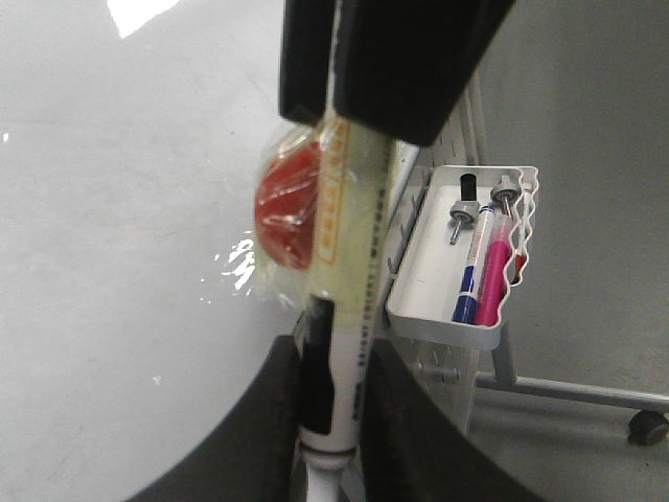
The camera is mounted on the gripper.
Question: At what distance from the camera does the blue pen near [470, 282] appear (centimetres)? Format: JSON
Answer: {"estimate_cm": 41.7}

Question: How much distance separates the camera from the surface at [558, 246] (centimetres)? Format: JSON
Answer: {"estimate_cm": 142.1}

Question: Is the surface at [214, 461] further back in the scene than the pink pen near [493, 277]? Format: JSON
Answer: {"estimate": false}

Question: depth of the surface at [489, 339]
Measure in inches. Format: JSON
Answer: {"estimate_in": 14.7}

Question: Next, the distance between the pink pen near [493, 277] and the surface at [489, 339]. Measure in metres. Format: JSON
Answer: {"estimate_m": 0.061}

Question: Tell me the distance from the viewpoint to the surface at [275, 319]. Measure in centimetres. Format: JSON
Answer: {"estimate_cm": 20.8}

